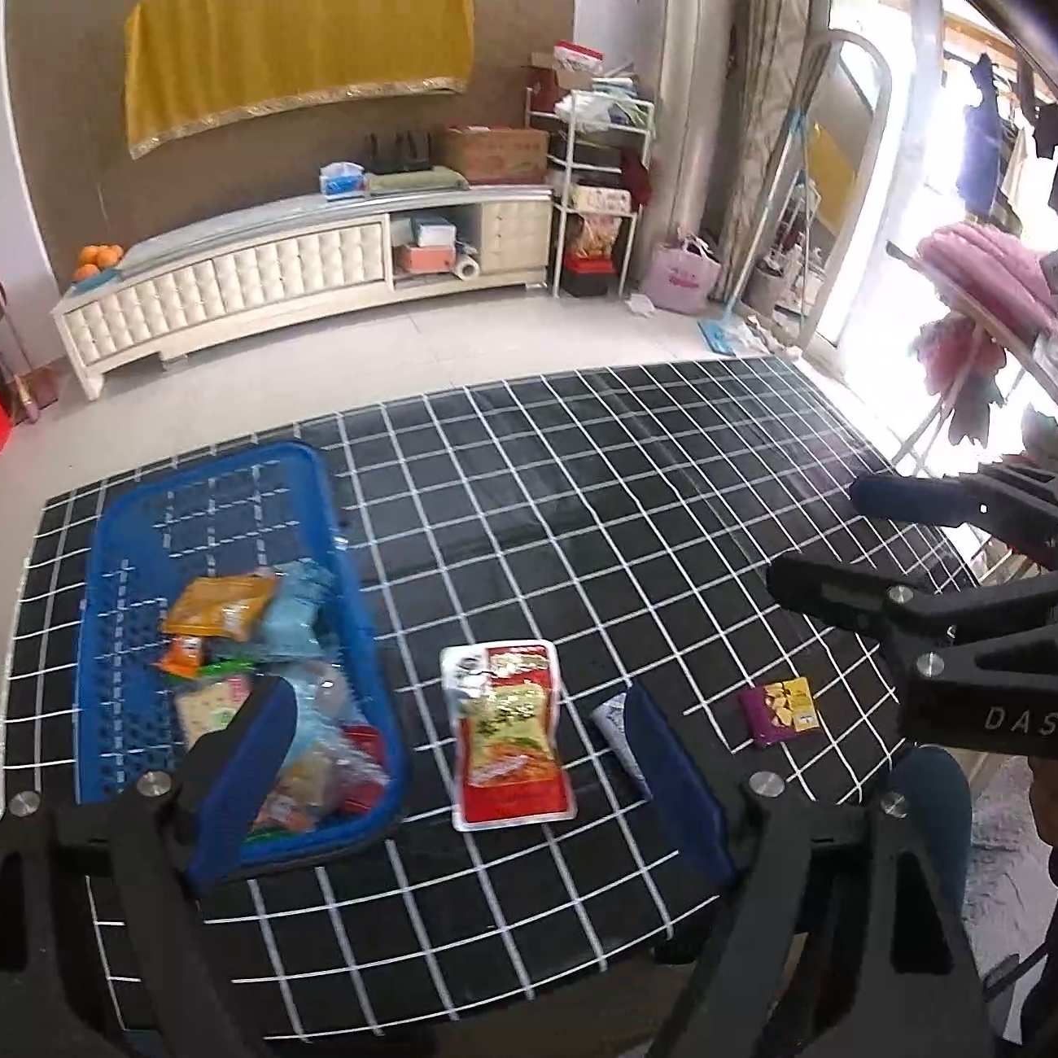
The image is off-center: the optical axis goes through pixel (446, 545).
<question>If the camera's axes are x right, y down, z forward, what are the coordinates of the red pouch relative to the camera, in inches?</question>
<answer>(1.4, 5.0, 12.3)</answer>
